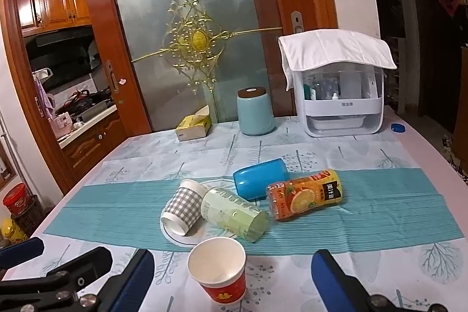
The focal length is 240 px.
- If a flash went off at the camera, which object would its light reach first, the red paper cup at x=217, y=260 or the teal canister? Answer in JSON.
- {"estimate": "the red paper cup"}
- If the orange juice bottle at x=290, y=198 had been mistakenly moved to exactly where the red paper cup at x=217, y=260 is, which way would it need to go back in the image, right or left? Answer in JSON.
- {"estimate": "right"}
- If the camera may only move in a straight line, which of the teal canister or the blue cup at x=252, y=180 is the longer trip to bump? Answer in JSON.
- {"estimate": "the teal canister"}
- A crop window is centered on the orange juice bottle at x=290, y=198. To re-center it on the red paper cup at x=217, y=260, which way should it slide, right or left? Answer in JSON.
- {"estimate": "left"}
